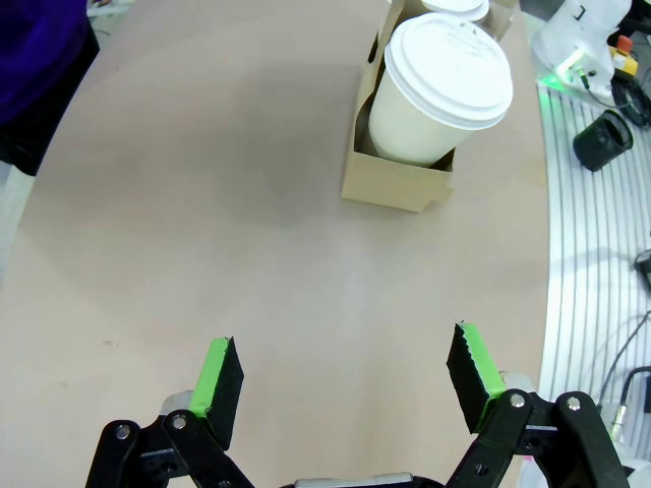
**Question:** Work out how far the carrier at (393, 182) is from the camera's viewpoint. Roughly is fine.
**Answer:** approximately 31 centimeters

**Question:** Which has the larger depth value, the point at (272, 308) or the point at (224, 68)?
**Answer:** the point at (224, 68)

**Question:** I need to know: is the point at (262, 116) nearer the camera than the point at (106, 303) is? (Y/N)
**Answer:** N

**Question:** Could you tell me how far apart the carrier at (393, 182) and the point at (224, 68) really are? Roughly is fine.
**Answer:** approximately 26 centimeters

**Question:** distance from camera to the point at (453, 304)? Roughly is fine.
**Answer:** approximately 34 centimeters

**Question:** Tell me the distance between the camera and the point at (329, 379). Roughly is fine.
**Answer:** approximately 32 centimeters

